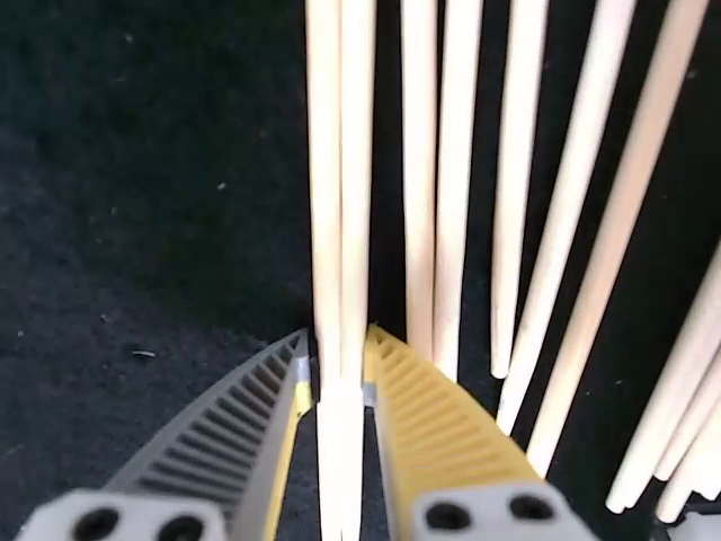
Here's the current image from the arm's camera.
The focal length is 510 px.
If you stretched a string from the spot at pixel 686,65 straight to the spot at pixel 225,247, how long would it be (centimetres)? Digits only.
9.1
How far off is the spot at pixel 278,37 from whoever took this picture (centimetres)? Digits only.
8.6
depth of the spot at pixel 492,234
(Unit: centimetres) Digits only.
10.7
